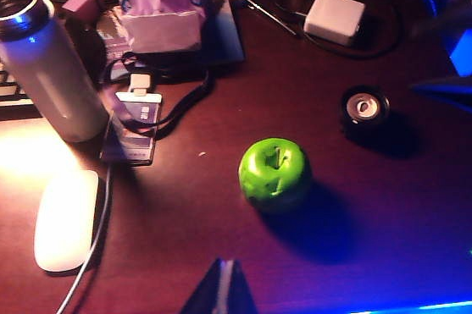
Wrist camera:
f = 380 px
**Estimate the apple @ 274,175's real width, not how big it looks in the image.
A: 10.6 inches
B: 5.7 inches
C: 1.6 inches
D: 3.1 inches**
D

